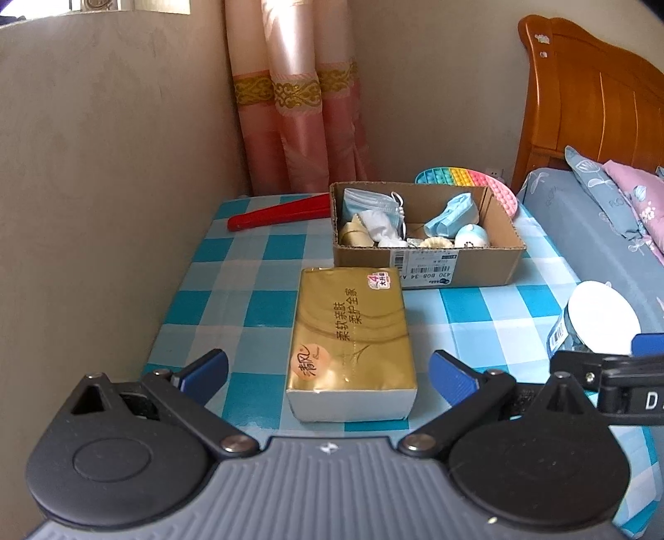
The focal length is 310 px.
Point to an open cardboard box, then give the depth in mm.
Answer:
[428,266], 324 mm

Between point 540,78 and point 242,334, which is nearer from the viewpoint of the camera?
point 242,334

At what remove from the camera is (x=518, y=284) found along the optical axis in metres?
0.348

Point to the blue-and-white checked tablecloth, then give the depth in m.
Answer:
(232, 299), 0.359 m

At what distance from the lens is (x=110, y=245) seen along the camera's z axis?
9.72 inches

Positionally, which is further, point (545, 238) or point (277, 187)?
point (277, 187)

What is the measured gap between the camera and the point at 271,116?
1.832ft

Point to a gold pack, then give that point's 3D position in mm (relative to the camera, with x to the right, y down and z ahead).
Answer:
[351,340], at (17, 46, 234)

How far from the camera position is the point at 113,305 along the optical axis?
0.250m

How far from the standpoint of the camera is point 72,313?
193 mm

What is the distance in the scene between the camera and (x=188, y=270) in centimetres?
40.4

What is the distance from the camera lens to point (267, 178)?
65.3 centimetres

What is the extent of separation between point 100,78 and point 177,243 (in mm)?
244

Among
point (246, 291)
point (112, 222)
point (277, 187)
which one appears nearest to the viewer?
point (112, 222)

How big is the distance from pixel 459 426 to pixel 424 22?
3.964 ft

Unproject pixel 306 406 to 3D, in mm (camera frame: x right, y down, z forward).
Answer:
(-17, 97, 222)

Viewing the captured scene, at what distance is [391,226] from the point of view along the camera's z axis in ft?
1.178

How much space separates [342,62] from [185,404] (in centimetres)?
64.6

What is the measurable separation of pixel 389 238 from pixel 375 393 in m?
0.202

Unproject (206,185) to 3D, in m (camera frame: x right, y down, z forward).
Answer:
(-0.202, -0.156, 0.467)
